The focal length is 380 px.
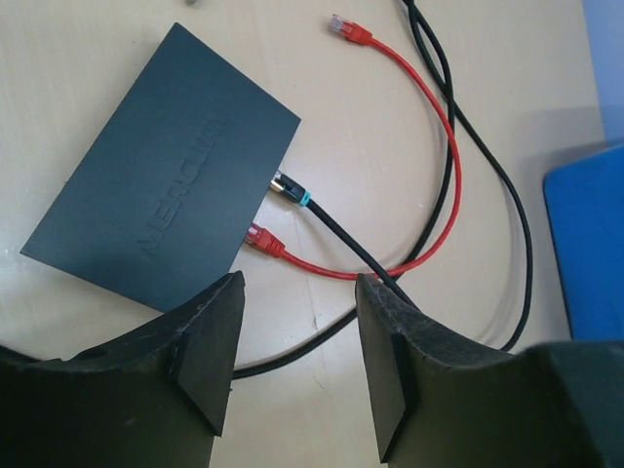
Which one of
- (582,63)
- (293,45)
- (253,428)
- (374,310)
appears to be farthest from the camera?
(582,63)

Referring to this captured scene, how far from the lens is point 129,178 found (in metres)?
0.209

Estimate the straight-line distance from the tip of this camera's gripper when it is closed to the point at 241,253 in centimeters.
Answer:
12.6

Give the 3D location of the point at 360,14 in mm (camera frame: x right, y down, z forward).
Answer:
(41, -206, 345)

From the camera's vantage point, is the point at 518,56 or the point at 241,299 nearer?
the point at 241,299

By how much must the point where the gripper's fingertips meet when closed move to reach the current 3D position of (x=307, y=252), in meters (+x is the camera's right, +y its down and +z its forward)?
(0.000, -0.007, 0.146)

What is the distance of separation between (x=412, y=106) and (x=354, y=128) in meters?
0.082

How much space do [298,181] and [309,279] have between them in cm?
7.6

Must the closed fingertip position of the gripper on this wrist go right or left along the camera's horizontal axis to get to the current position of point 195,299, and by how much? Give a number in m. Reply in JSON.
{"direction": "left", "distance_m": 0.030}

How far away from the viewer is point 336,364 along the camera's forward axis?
0.993 ft

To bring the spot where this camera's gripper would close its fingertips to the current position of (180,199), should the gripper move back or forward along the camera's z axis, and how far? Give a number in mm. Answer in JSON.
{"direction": "forward", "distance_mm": 73}

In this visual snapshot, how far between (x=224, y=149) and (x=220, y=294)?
0.145 metres

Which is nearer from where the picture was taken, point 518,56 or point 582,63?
point 518,56

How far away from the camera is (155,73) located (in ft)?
0.723

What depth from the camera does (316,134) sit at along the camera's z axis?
1.011 feet

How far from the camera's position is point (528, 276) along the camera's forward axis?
1.395 ft

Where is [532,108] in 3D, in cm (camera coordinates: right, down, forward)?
(28.6, -17.2, 49.5)

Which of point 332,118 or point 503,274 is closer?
point 332,118

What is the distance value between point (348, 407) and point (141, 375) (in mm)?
272

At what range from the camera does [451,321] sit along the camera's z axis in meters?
0.378

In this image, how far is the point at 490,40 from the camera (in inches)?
17.92

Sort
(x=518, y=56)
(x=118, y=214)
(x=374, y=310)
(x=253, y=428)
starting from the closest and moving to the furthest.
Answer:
(x=374, y=310) < (x=118, y=214) < (x=253, y=428) < (x=518, y=56)

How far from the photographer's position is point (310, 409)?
0.942ft

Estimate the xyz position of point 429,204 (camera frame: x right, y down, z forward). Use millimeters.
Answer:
(112, -35, 373)

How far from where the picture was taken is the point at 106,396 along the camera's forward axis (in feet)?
0.175

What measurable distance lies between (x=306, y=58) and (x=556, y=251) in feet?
1.334

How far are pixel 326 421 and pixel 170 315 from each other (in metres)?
0.233
